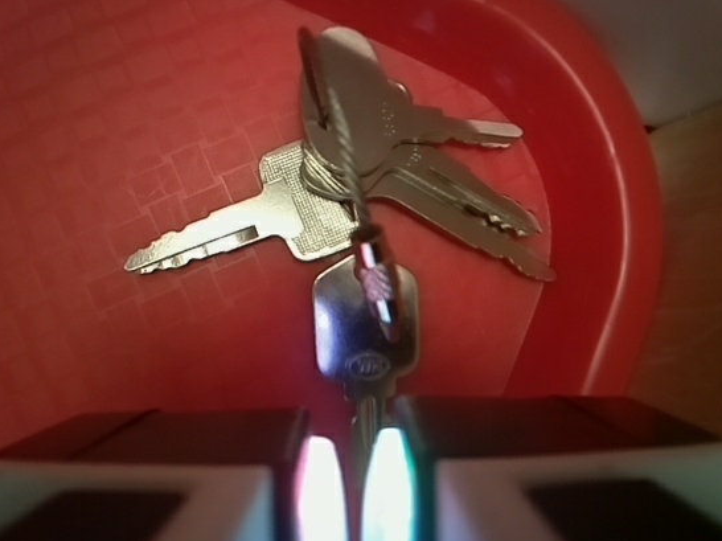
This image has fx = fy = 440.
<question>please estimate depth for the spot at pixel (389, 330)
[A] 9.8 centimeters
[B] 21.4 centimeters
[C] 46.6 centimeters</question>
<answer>[A] 9.8 centimeters</answer>
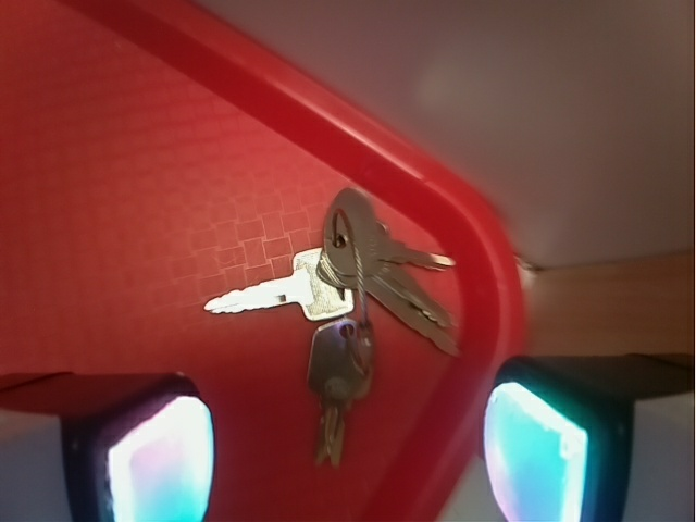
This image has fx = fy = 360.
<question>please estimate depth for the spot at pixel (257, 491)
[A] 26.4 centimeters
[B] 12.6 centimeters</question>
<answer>[B] 12.6 centimeters</answer>
